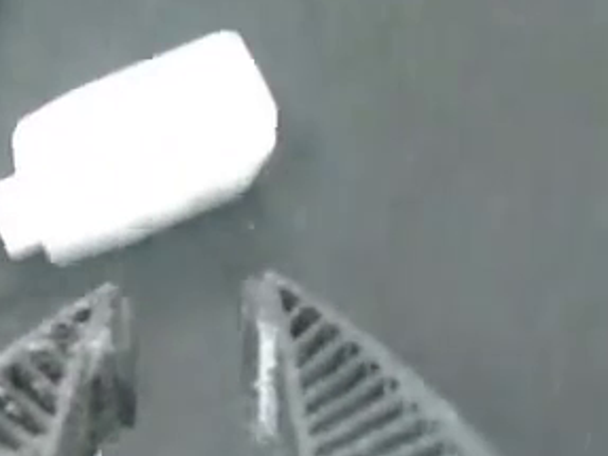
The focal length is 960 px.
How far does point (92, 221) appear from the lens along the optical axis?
179mm

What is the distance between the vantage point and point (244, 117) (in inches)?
7.29

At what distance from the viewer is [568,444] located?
0.215 meters

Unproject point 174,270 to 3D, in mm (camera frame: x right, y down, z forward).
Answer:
(-27, 9, 203)

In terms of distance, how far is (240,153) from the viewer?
184 mm

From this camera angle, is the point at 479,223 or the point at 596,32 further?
the point at 596,32

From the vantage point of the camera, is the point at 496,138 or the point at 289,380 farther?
the point at 496,138

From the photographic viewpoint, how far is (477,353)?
0.216 metres

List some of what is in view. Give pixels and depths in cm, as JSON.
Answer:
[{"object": "oblong white connector", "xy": [142, 147], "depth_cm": 18.0}]

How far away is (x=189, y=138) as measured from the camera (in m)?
0.181

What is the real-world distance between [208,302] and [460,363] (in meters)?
0.057

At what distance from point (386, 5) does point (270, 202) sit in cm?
6.3

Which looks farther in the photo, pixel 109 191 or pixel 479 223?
pixel 479 223

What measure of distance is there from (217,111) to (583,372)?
10.2cm

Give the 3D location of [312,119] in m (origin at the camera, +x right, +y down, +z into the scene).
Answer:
(0.002, -0.025, 0.225)

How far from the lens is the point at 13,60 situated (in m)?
0.209

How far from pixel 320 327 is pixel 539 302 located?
0.116m

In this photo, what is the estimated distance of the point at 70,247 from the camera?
7.33 inches
